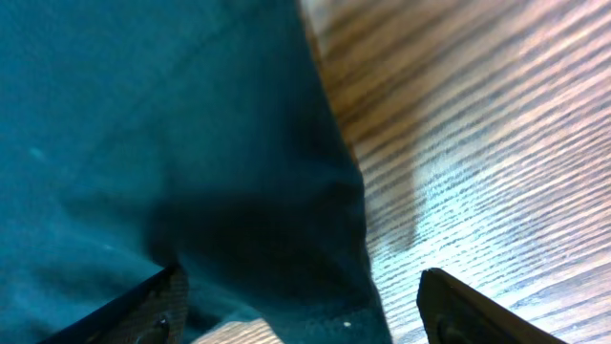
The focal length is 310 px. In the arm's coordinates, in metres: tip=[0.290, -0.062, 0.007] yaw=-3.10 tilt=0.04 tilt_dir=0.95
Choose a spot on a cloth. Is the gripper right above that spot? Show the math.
Cloth: at (177, 161)
Where the gripper would land: (303, 254)
Error right in the image ≈ -0.039 m
Error up in the image ≈ 0.034 m
Image right, in the arm's axes = (cos(yaw), sin(yaw)) = (cos(-3.10), sin(-3.10)) = (-0.999, -0.042)
Image up, in the arm's axes = (-sin(yaw), cos(yaw)) = (0.042, -0.999)
Move = error right * image right + error up * image up = -0.039 * (-0.999, -0.042) + 0.034 * (0.042, -0.999) = (0.040, -0.032) m
Target = tip + move = (0.290, -0.062) + (0.040, -0.032) = (0.330, -0.094) m
Length of the move = sqrt(0.040^2 + (-0.032)^2) = 0.051 m
Lined up (within 0.02 m)? 0.051 >= 0.02, so no
